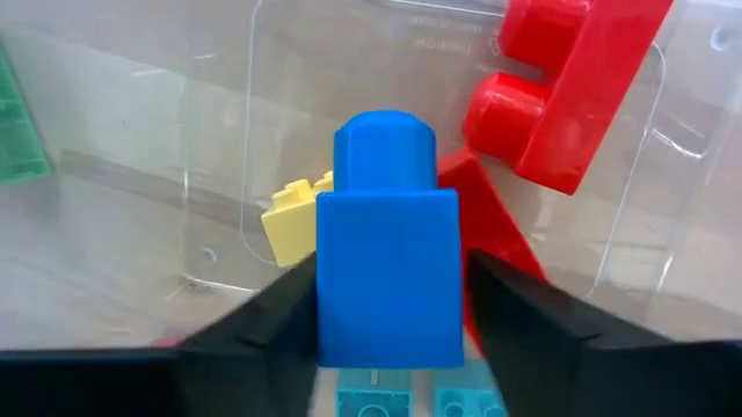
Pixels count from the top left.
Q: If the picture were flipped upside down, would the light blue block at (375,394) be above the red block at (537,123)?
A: yes
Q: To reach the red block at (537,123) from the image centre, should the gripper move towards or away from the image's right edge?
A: towards
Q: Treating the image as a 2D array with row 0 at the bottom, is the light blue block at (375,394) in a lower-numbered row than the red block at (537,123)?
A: yes
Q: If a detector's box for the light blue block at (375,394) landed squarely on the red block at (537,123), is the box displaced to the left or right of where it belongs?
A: right
